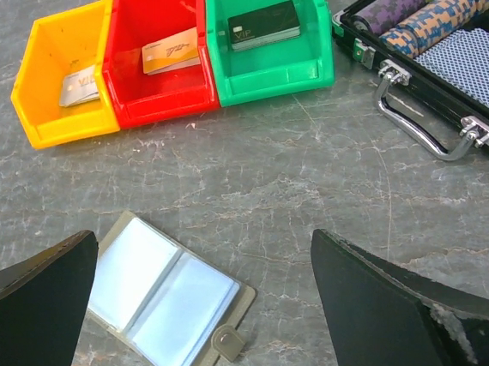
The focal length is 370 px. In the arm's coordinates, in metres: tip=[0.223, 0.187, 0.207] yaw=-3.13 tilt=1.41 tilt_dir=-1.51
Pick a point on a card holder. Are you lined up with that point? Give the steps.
Card holder: pixel (169, 304)
Where the gripper would land, going straight down: (272, 325)
Gap right in the image ≈ -0.088 m
Gap up in the image ≈ 0.021 m
Image right, in the arm's axes = (cos(yaw), sin(yaw)) = (cos(-3.13), sin(-3.13)) = (-1.000, -0.012)
Image up, in the arm's axes = (-sin(yaw), cos(yaw)) = (0.012, -1.000)
Move = gap right × image right + gap up × image up = -0.088 × (-1.000, -0.012) + 0.021 × (0.012, -1.000) = (0.088, -0.020) m
Goal = tip + move = (0.223, 0.187) + (0.088, -0.020) = (0.311, 0.167) m
Length of the move = √(0.088² + (-0.020)²) = 0.090 m
Lined up (within 0.02 m)? 0.090 ≥ 0.02, so no
